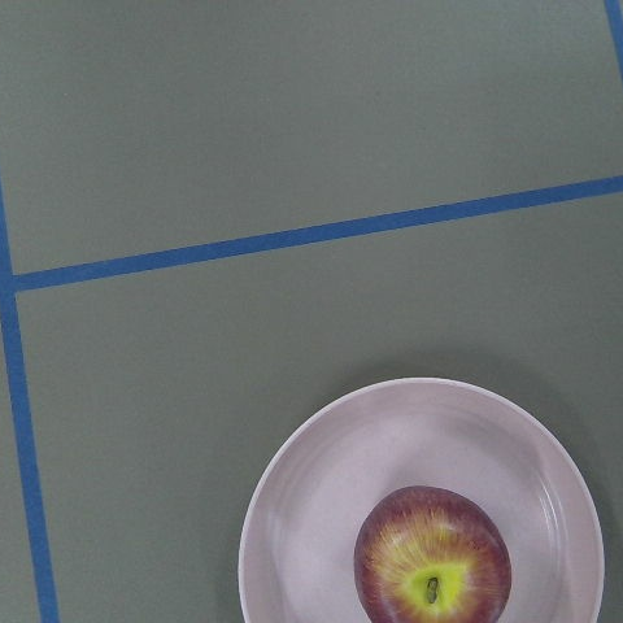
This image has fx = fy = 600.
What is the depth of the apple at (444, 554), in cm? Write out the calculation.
Real span ≈ 7.4 cm
Endpoints: (354, 554), (508, 554)
Span in pixels = 508 - 354 = 154 px
Distance from the camera = focal length * real span / span in pixels = 600 * 7.4 / 154 = 28.8 cm
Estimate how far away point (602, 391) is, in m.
0.369
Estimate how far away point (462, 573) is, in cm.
28.2
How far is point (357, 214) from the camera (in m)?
0.371
